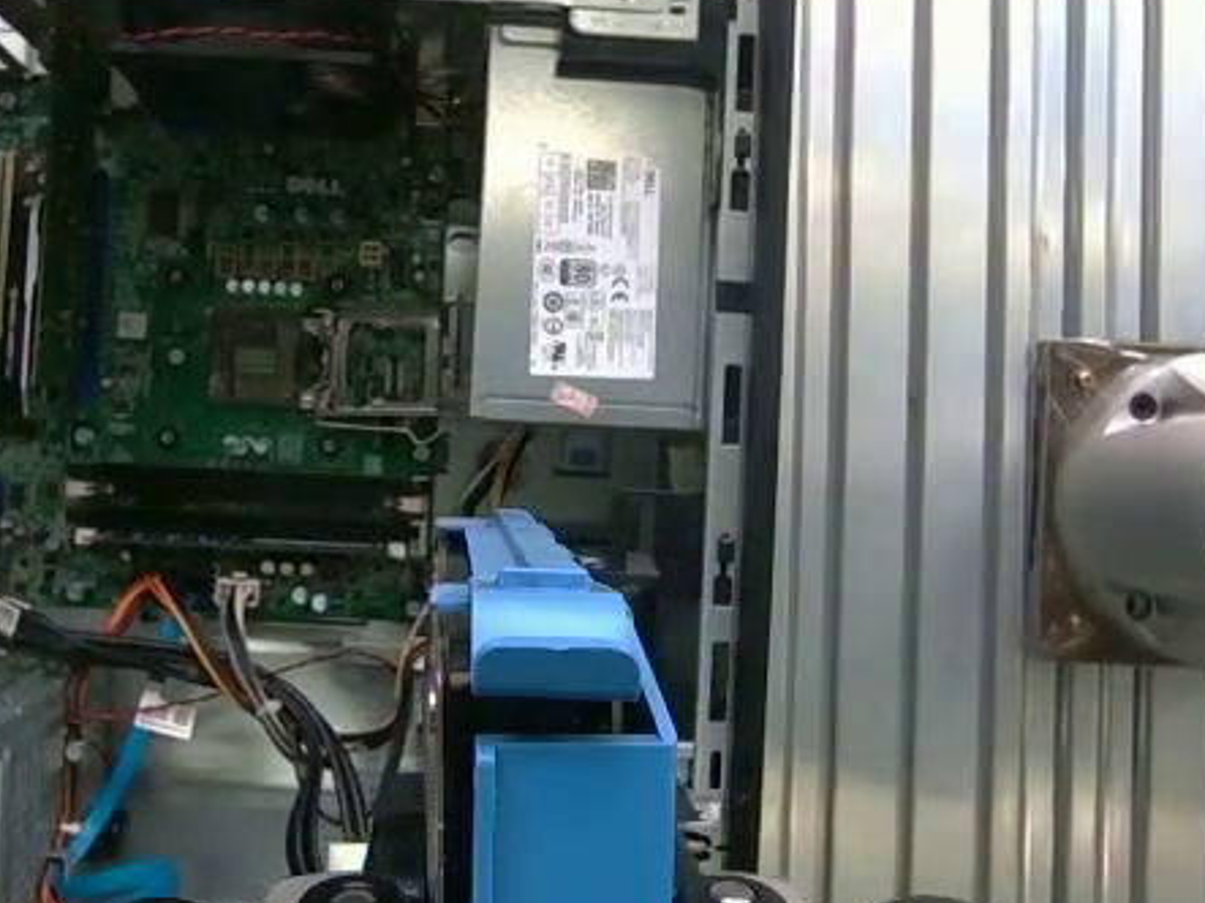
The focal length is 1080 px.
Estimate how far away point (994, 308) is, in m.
0.537
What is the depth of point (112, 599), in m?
0.495
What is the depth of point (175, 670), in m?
0.446
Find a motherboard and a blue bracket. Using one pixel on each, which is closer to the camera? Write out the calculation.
Motherboard: pixel (183, 341), depth ≈ 50.2 cm
Blue bracket: pixel (572, 811), depth ≈ 10.8 cm
Comparison: 10.8 < 50.2
Closer: blue bracket
